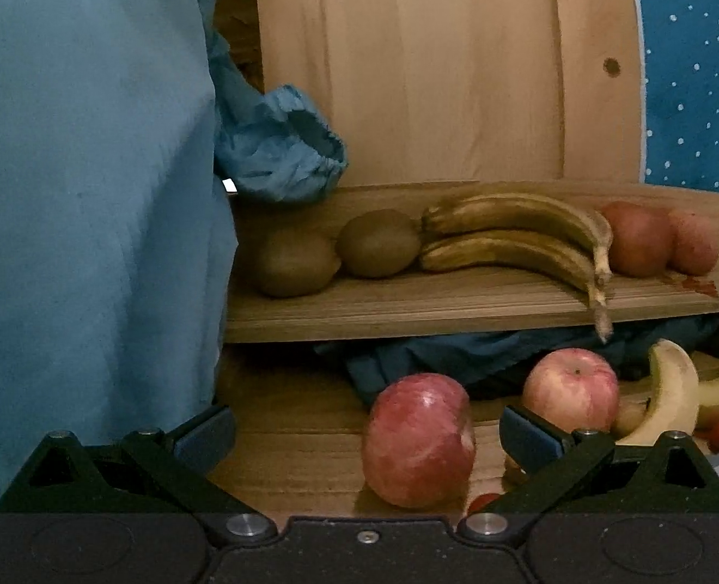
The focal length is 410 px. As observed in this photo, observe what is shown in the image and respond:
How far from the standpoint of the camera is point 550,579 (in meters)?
0.041

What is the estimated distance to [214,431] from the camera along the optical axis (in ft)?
0.381

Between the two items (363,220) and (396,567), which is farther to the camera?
(363,220)

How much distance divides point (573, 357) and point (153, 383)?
228 mm

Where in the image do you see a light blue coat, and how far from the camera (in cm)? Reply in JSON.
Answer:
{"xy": [64, 206], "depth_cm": 11.8}

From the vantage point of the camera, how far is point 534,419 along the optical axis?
11.5 centimetres

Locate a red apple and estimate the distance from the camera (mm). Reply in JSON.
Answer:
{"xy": [418, 440], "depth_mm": 173}

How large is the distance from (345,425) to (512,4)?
36.3 cm

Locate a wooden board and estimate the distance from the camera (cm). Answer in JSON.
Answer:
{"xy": [473, 304], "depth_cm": 26.3}

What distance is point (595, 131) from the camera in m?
0.302

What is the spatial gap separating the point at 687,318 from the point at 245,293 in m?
0.349

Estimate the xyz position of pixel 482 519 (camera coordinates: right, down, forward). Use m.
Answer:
(0.021, 0.038, 0.059)

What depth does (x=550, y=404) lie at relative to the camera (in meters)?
0.200

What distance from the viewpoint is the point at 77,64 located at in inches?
4.72

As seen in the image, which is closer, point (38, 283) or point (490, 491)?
point (38, 283)

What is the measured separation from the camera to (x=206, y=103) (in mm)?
232

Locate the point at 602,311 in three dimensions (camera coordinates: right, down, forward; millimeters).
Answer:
(151, 11, 222)

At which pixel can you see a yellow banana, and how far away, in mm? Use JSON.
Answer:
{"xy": [669, 397], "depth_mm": 186}

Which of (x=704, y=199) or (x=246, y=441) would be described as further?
(x=704, y=199)

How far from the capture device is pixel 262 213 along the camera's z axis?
29.9 cm

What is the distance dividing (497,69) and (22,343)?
36.4 centimetres
